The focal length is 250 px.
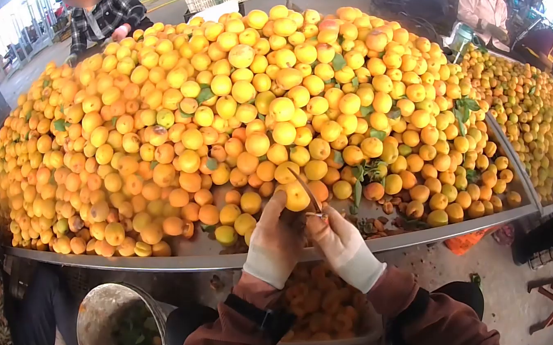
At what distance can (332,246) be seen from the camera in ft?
1.015

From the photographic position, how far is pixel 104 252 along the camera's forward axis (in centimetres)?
43.9

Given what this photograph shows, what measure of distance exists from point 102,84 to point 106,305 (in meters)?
0.613

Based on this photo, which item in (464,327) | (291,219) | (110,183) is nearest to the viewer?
(464,327)

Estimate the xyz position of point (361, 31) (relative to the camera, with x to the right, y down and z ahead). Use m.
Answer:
(0.205, -0.367, 0.548)

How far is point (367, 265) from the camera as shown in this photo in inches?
11.62

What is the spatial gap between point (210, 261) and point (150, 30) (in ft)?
2.458

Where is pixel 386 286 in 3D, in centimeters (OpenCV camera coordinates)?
(14.1, 14.9, 28.1)

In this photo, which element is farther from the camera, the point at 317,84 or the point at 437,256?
the point at 437,256

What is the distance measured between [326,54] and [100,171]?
1.926 feet

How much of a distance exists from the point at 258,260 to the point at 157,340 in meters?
0.547

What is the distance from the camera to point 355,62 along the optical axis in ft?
1.794

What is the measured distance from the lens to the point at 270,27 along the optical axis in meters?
0.547

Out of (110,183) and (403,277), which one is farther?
(110,183)

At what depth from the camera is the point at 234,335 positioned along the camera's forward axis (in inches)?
10.89

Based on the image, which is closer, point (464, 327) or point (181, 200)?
point (464, 327)

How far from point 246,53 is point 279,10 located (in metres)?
0.158

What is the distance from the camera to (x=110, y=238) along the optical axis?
0.424 meters

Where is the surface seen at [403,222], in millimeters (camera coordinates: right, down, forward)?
(278, 109, 497)

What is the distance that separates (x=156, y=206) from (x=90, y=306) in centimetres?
39.6

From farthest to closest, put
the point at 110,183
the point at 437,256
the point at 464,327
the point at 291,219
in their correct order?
the point at 437,256 → the point at 110,183 → the point at 291,219 → the point at 464,327

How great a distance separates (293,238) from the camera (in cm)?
38.2

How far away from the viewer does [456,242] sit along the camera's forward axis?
0.750 meters
